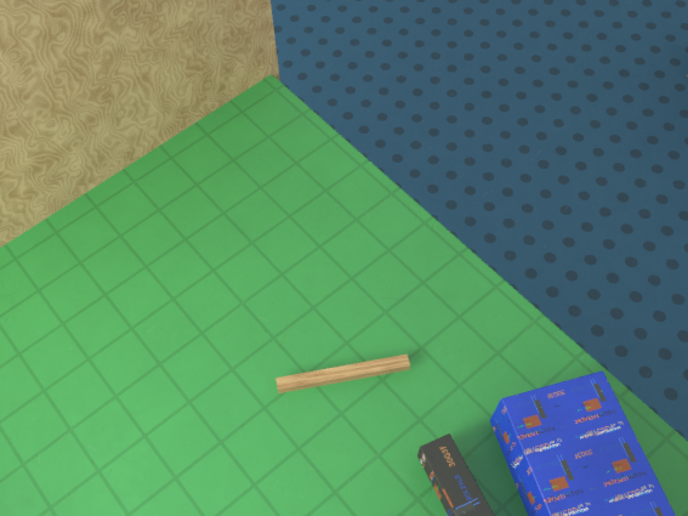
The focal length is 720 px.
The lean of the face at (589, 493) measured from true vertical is 90 degrees.
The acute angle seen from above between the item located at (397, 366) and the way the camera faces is 80 degrees.
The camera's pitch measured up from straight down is 31 degrees.
